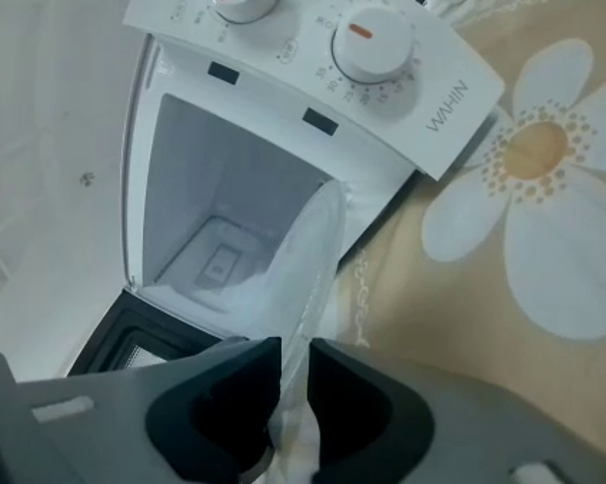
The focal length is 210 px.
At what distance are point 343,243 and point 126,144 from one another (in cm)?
21.9

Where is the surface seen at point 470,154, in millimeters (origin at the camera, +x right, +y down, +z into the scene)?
(115, -59, 121)

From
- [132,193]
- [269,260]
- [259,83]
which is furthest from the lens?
[269,260]

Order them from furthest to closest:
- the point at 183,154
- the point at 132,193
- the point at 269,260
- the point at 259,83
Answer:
the point at 269,260
the point at 183,154
the point at 132,193
the point at 259,83

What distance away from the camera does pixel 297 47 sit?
8.8 centimetres

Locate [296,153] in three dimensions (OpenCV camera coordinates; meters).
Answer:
(-0.005, -0.065, 0.151)

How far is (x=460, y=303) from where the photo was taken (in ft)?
0.312

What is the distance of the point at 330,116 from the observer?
13.4 cm

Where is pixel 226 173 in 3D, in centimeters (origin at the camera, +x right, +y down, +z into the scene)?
(-15.9, -14.3, 42.4)

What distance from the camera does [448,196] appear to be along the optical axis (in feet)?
0.432

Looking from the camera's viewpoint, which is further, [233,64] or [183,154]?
[183,154]

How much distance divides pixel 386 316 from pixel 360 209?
85 millimetres

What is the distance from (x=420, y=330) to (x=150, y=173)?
0.812 ft

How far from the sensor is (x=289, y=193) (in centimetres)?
44.6

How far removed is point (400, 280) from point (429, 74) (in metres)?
0.129

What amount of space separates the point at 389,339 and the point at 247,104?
187mm

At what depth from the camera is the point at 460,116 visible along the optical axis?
98mm

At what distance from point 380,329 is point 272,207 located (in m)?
0.374

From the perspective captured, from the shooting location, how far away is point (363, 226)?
182mm

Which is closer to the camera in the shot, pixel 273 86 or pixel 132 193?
pixel 273 86

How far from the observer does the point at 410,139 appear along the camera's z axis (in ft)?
0.362

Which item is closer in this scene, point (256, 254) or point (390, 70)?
point (390, 70)

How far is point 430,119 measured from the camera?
0.335ft
